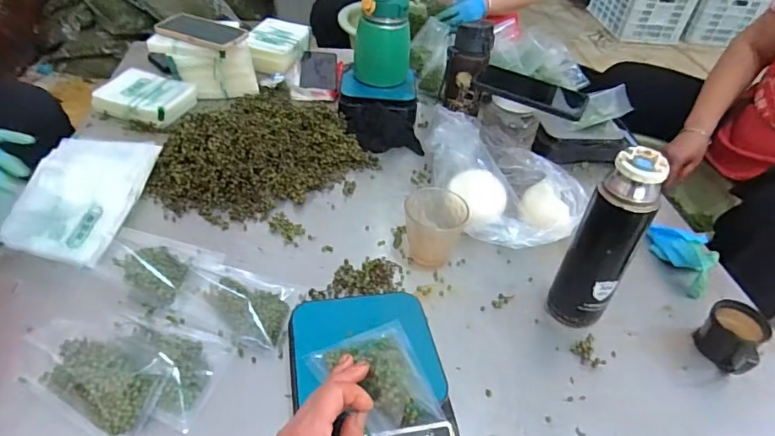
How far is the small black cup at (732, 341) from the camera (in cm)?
60.3
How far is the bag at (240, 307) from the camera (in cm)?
60.2
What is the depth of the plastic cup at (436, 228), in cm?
68.5
